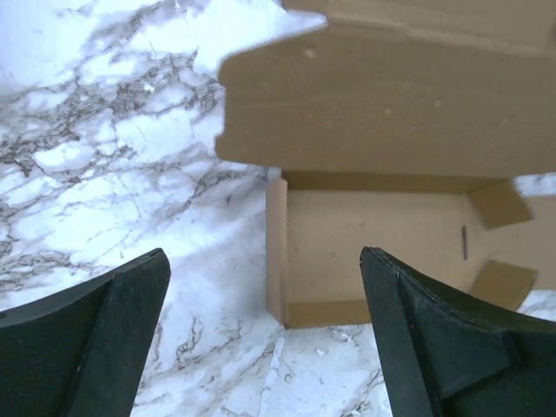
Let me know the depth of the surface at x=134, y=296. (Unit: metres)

0.116 m

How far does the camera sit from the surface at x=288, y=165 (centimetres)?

19.8 cm

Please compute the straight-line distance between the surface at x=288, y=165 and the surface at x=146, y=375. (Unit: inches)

6.7 in

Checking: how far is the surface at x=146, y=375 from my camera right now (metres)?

0.228 m

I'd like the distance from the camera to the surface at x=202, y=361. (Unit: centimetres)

23.8 cm

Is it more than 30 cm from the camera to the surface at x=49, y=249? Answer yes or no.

No

